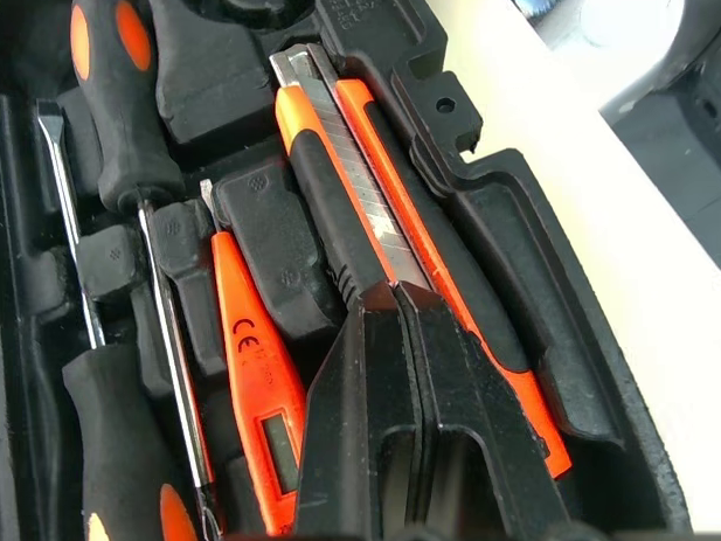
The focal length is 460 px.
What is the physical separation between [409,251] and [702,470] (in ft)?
0.291

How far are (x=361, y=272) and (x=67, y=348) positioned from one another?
0.280 feet

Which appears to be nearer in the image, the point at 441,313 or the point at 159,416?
the point at 441,313

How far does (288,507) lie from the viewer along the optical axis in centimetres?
9.9

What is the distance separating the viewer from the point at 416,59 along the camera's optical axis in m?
0.123

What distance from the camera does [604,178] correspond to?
5.30 inches

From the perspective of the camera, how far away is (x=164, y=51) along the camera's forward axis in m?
0.144

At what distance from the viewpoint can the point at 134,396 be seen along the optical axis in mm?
116

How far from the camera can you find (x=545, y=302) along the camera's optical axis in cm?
10.3

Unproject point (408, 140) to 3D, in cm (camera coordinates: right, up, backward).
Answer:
(1.3, 3.5, -12.3)

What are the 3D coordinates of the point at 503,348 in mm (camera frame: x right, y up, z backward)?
(32, -18, -104)

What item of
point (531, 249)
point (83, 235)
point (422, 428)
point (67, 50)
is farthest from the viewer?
point (67, 50)

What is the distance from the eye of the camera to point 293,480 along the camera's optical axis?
3.99 inches

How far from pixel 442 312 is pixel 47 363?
0.348ft

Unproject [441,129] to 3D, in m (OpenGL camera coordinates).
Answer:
(0.020, 0.035, -0.115)

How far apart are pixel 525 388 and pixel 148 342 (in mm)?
94

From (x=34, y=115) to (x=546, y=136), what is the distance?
16.9 centimetres

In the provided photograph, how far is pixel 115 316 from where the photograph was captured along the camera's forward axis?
12.6 cm

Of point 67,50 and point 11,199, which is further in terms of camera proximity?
point 67,50

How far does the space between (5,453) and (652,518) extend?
14.3 cm

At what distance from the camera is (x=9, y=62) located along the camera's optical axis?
0.525 ft

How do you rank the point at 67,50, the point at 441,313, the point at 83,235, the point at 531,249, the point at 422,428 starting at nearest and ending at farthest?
the point at 422,428 → the point at 441,313 → the point at 531,249 → the point at 83,235 → the point at 67,50
